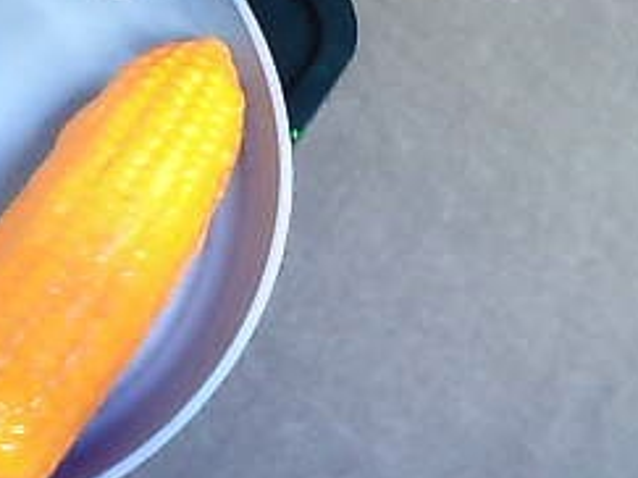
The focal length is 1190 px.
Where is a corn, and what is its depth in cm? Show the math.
Position in the image: (72, 277)
Endpoints: (4, 218), (153, 321)
Size in the image = sqrt((153 - 4)**2 + (321 - 218)**2) = 181 px
Physical size ~ 4.5 cm
Distance = focal length * physical size / size in the image = 1190 * 4.5 / 181 = 29.6 cm
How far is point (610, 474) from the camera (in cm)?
37.3
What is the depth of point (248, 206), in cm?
33.3
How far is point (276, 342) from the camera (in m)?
0.35
